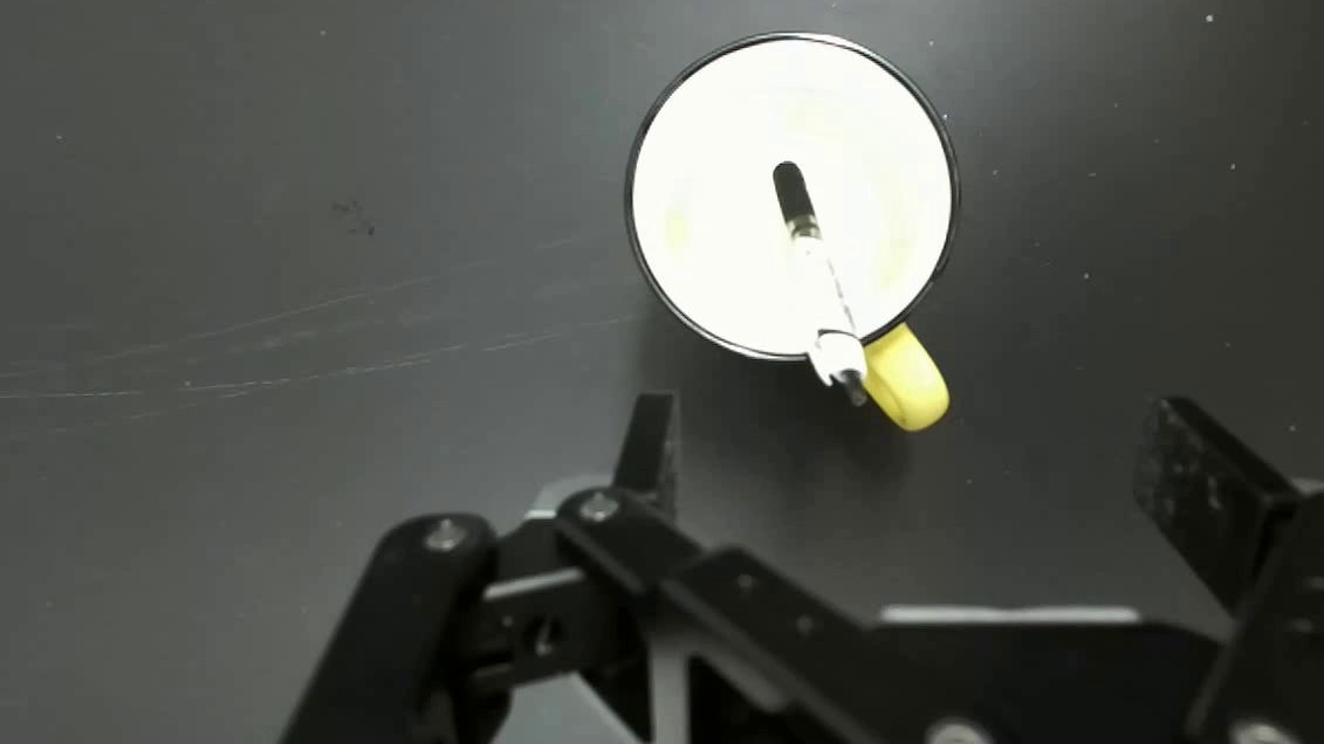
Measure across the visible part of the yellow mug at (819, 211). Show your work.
True size ≈ 9.3 cm
Endpoints: (753, 357), (887, 62)
Size in pixels = √((887 - 753)² + (357 - 62)²) = 324 px
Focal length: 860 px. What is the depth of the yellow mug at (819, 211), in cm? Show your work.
Distance = focal length · true size / size in pixels = 860 · 9.3 / 324 = 24.7 cm
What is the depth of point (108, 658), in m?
0.32
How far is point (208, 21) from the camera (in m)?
0.34
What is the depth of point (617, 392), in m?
0.33
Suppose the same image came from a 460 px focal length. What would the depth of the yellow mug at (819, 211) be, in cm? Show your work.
Distance = focal length · true size / size in pixels = 460 · 9.3 / 324 = 13.2 cm
